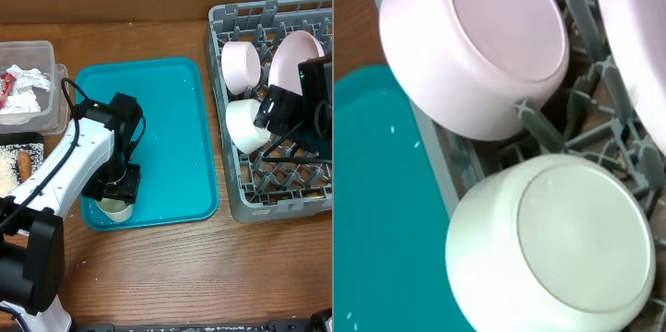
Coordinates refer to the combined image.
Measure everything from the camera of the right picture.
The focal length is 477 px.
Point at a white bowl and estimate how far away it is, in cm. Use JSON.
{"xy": [549, 261], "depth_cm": 22.5}
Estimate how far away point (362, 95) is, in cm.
42.0
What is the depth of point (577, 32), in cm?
34.1
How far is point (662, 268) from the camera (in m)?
0.322
